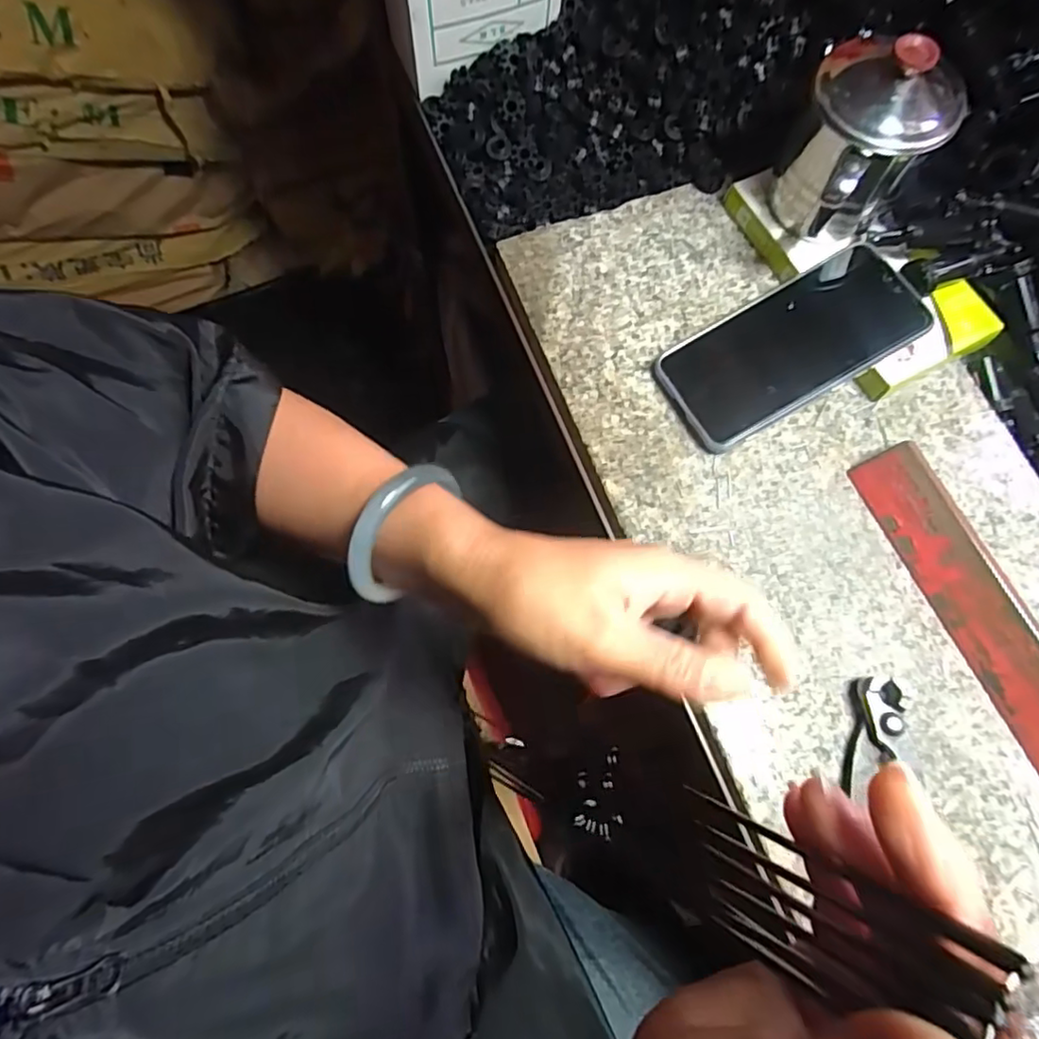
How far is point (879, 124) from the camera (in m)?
0.32
